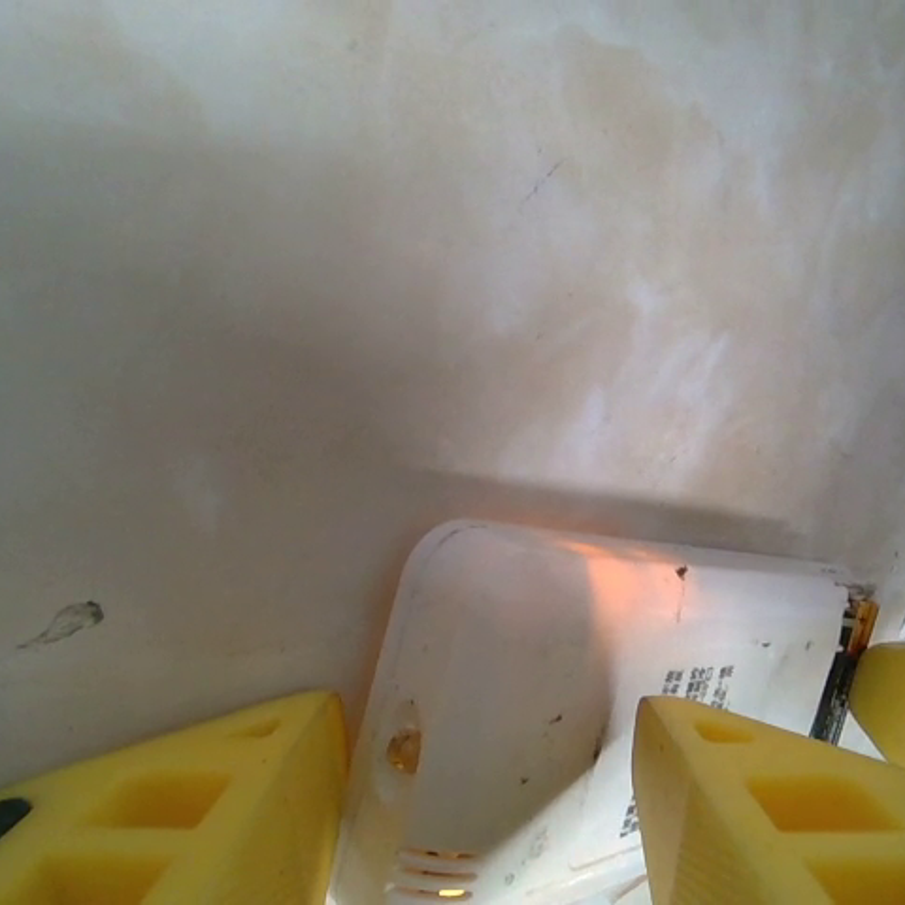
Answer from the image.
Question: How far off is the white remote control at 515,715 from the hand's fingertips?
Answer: Roughly 1.0 cm

